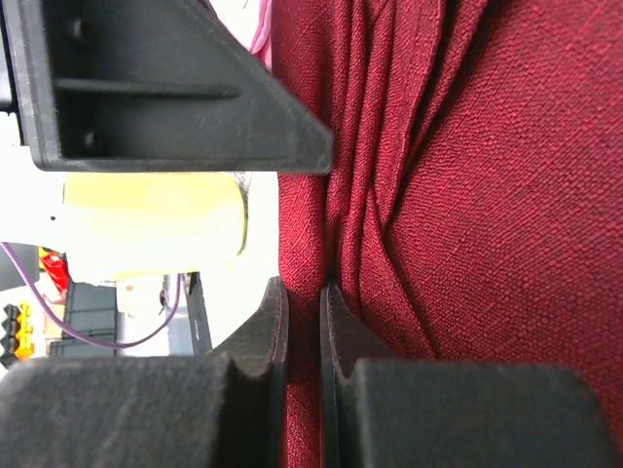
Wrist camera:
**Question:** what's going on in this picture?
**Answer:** dark red fabric is bunched up close to the camera by black gripper jaws, with a bright, cluttered area behind it that has a pale yellow object and a thin purple cord.

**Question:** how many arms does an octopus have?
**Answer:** eight arms

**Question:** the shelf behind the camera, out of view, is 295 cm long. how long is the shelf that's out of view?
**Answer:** it's 295 cm long.

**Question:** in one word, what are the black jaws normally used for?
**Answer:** grasping

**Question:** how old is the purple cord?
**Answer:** can't tell from the photo

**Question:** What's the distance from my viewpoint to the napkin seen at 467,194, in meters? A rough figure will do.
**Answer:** around 0.10 meters

